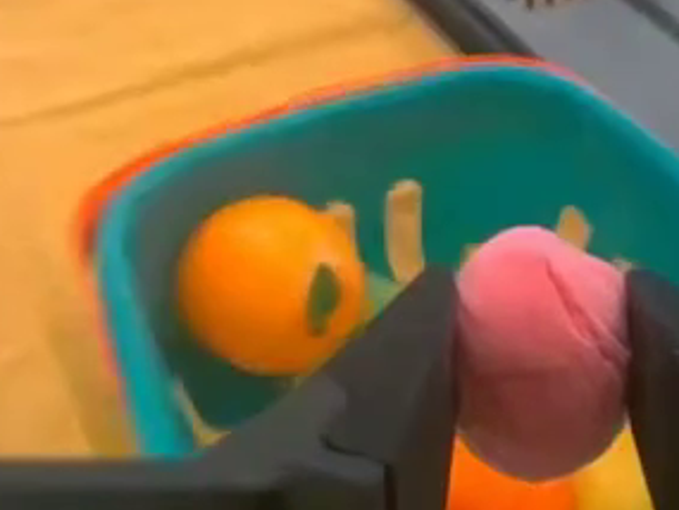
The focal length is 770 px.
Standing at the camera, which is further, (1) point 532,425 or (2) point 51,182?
(2) point 51,182

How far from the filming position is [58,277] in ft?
1.018

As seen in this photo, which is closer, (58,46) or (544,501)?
(544,501)

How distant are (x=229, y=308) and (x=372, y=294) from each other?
58mm

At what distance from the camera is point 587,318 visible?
0.095 metres

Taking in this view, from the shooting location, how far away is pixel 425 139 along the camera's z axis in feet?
0.865

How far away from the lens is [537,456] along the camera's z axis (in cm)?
9.9

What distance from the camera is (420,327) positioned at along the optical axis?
0.086 m

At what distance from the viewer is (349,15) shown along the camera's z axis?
1.363 ft

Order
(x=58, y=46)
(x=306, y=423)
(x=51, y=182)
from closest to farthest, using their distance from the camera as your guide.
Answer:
(x=306, y=423), (x=51, y=182), (x=58, y=46)

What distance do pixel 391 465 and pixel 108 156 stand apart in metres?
0.309

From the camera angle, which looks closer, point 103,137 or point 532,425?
point 532,425

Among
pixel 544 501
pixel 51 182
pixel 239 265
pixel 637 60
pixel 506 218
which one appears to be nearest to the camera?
pixel 544 501

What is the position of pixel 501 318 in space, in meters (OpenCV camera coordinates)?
(0.021, 0.008, 0.097)

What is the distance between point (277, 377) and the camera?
0.827 ft

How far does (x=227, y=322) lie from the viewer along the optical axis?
225mm

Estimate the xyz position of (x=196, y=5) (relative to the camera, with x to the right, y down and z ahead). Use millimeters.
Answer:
(-74, -132, 414)

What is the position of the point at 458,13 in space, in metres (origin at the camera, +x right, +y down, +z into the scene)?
(0.064, -0.129, 0.402)

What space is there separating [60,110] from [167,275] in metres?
0.169

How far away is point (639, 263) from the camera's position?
0.241m

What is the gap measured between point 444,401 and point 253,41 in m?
0.339

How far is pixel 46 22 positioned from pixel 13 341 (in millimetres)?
185

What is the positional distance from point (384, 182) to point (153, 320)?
0.094m
